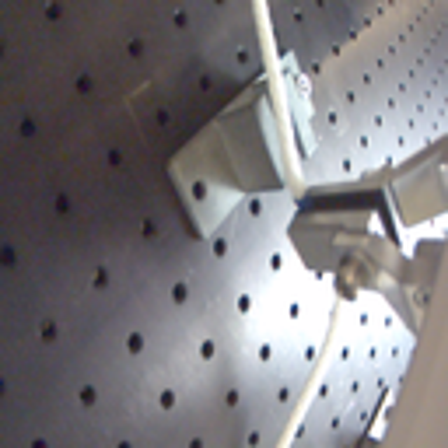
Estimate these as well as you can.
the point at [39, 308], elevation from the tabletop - 0.0 cm
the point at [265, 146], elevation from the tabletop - 2.6 cm
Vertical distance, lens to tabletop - 13.2 cm
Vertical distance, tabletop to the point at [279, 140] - 3.3 cm
